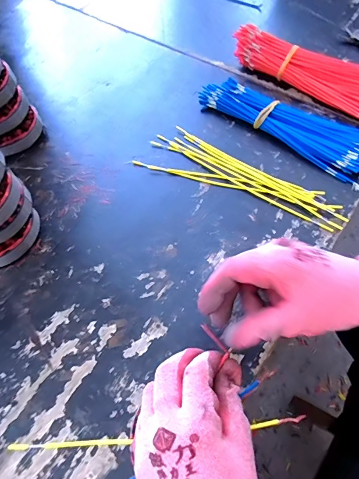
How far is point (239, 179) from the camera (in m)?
0.422
